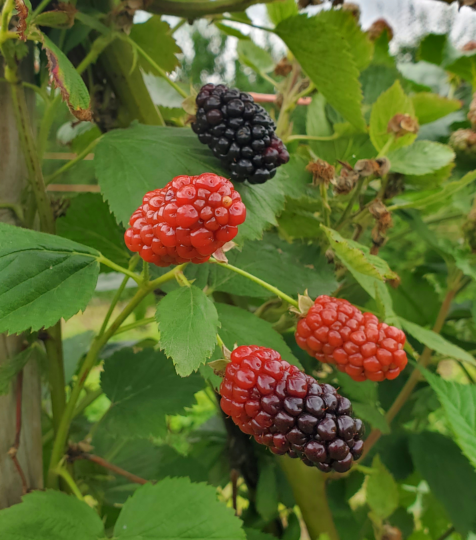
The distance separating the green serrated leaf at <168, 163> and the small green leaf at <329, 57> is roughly 6.1 centimetres.
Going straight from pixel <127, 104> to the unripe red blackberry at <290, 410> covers 11.9 centimetres.
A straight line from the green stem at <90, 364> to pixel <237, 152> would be 7.1 centimetres long.
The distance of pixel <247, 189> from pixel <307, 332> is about 4.4 centimetres.
